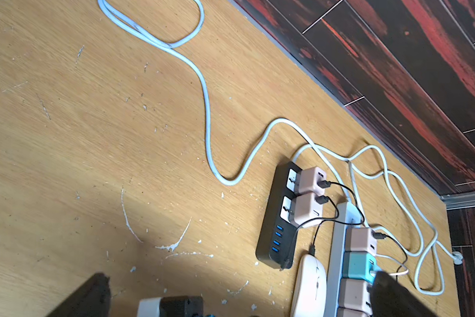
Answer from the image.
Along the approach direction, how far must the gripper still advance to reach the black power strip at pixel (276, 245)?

0.223 metres

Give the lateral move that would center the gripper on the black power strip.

0.063 metres to the right

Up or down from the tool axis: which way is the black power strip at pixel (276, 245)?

down

